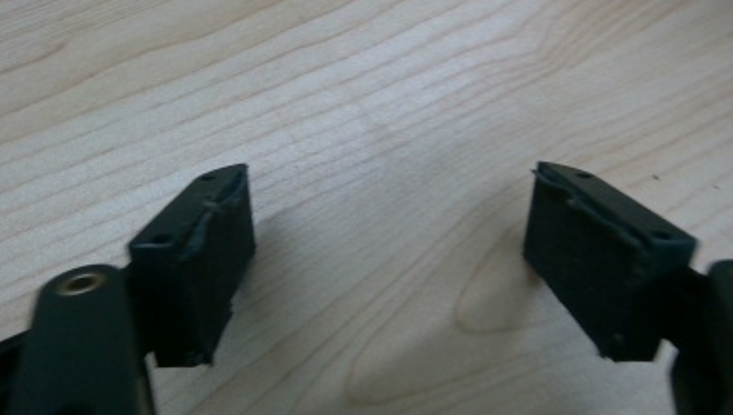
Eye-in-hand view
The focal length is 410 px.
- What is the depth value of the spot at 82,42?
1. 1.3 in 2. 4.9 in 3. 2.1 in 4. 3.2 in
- 2
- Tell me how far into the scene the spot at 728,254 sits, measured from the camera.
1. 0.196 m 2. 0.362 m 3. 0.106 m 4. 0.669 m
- 3
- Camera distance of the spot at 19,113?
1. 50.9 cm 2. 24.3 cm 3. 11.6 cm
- 3
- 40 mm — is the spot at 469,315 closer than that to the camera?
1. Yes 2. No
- 2
